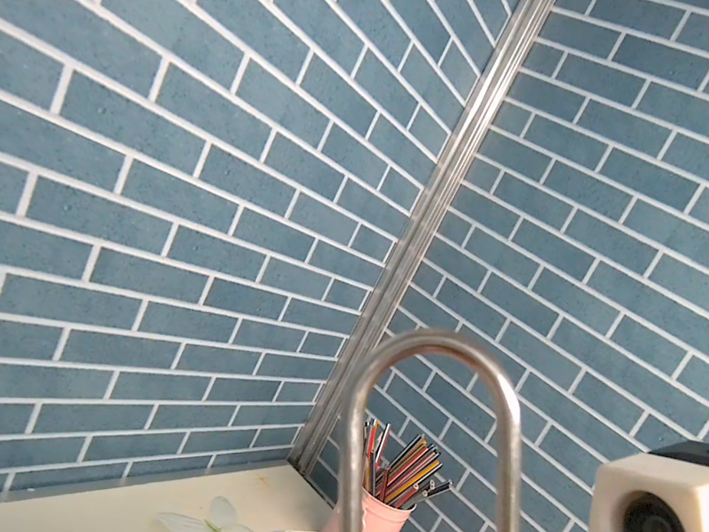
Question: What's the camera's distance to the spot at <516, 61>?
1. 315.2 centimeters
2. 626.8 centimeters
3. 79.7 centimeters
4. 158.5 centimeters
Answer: 3. 79.7 centimeters

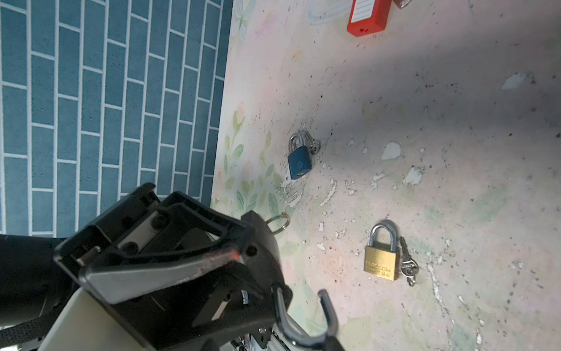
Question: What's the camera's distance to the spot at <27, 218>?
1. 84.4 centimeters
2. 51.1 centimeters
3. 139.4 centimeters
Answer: 2. 51.1 centimeters

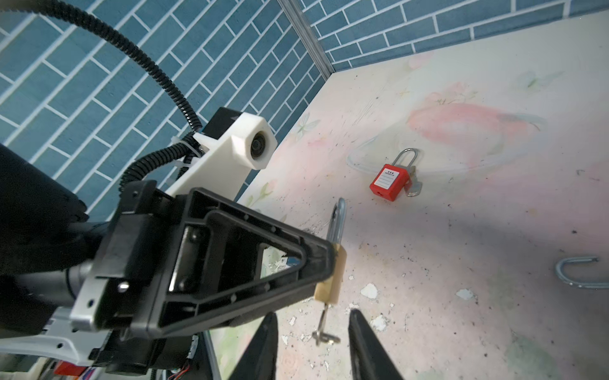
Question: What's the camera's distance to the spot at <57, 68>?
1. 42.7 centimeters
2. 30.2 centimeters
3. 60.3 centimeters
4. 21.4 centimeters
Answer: 1. 42.7 centimeters

